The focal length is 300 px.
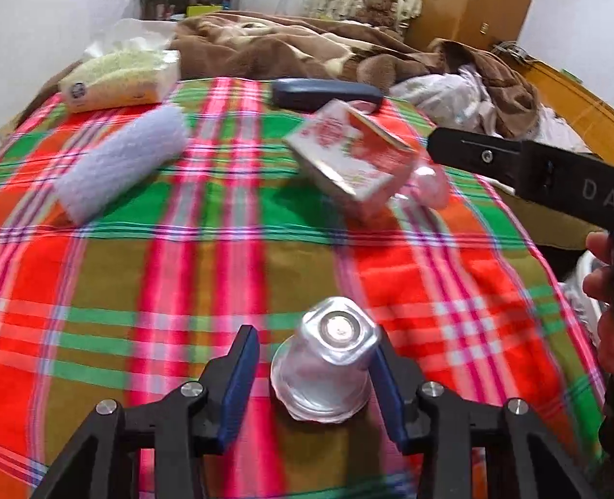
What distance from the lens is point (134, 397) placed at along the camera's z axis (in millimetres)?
99

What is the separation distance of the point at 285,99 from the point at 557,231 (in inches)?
35.51

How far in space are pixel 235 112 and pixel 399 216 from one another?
0.193m

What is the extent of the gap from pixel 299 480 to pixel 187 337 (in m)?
0.079

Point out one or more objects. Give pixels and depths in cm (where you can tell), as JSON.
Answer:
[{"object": "white bumpy roll", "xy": [124, 168], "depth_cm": 16.4}, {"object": "plaid tablecloth", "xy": [172, 284], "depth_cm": 13.9}, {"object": "dark case", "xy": [322, 93], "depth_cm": 30.3}, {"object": "tissue pack", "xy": [119, 81], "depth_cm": 24.1}, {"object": "pink carton", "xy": [356, 158], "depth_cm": 17.3}, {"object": "clear plastic cup", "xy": [327, 362]}]

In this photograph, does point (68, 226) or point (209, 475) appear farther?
point (68, 226)

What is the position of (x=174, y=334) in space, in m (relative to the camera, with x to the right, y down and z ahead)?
(-0.060, 0.038, 0.122)

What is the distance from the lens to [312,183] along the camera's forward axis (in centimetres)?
21.4

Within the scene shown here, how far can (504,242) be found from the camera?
215 mm

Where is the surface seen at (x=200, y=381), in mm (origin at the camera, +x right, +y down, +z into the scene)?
(-34, 41, 82)

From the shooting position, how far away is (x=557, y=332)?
160mm

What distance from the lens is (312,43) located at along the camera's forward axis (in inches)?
25.87

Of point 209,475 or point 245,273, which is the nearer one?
point 209,475

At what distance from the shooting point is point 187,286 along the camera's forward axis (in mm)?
140

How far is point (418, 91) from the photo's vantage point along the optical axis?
549mm

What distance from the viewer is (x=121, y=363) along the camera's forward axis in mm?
106

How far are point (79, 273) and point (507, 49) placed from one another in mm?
2334

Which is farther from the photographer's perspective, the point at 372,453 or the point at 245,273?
the point at 245,273
